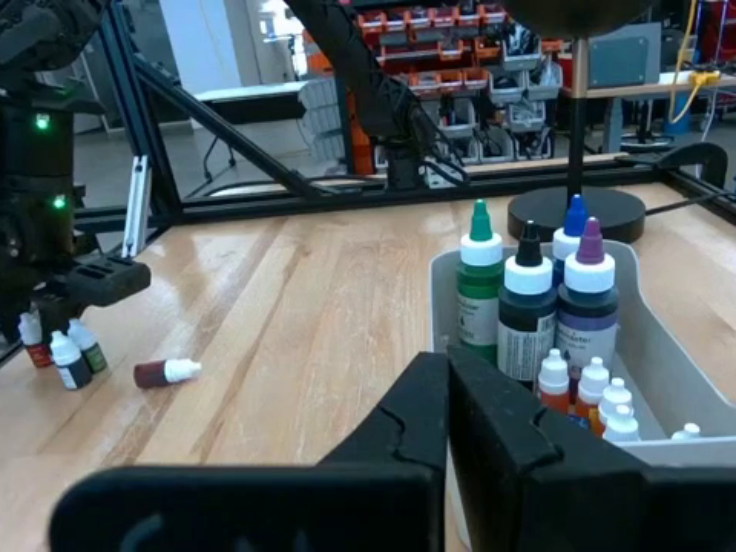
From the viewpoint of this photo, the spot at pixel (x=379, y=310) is 45.5 cm away.
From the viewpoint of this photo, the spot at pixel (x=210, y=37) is 442.5 cm away.
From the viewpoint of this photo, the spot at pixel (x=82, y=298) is 37.9 cm away.
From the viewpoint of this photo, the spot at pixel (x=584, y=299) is 27.5 cm away.
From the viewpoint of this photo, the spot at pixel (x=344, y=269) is 54.3 cm away.
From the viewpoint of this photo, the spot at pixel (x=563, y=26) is 45.7 cm away.
